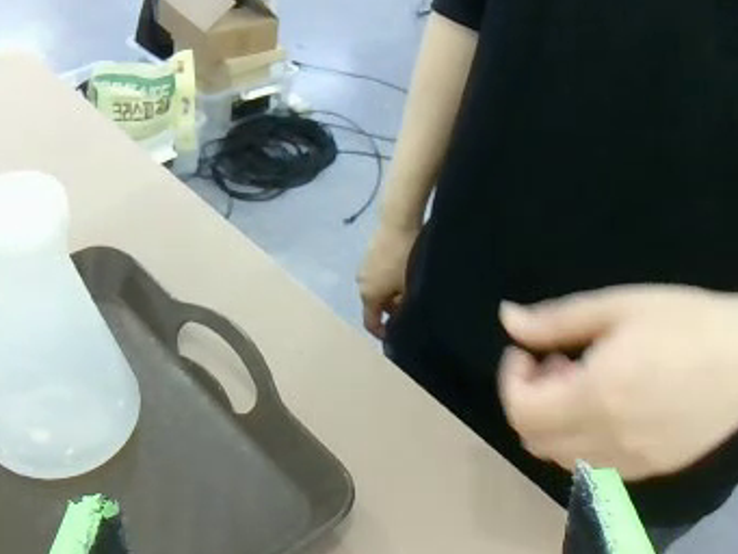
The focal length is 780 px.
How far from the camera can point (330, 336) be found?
553 mm

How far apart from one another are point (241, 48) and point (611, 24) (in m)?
1.777

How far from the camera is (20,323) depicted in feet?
1.206

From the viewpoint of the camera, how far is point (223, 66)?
79.63 inches

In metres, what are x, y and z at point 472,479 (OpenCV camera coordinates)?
(0.065, 0.125, 0.476)

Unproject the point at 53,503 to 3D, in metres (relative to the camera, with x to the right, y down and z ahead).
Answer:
(-0.181, 0.129, 0.415)

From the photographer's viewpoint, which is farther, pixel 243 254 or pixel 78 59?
pixel 78 59

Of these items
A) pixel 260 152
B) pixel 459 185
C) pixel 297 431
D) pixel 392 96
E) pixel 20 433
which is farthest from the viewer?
pixel 392 96

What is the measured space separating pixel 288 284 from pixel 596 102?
268 millimetres

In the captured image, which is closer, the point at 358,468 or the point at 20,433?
the point at 20,433

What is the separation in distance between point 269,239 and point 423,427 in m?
1.456

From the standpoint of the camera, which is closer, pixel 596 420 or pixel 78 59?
pixel 596 420

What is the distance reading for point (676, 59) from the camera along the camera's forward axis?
390 mm

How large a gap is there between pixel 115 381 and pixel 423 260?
268mm

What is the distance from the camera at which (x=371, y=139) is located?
2.302 meters

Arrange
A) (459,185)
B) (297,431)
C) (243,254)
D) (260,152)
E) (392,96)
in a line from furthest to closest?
(392,96)
(260,152)
(243,254)
(459,185)
(297,431)

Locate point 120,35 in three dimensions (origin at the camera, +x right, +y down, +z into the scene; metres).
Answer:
(-0.927, -0.919, 2.776)

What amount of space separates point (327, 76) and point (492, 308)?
7.063 ft

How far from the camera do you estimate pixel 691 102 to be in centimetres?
39.2

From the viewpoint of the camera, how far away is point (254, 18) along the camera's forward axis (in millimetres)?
2054

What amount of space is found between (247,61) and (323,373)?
170.3 centimetres

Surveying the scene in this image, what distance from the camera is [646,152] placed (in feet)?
1.379

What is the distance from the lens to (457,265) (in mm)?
560
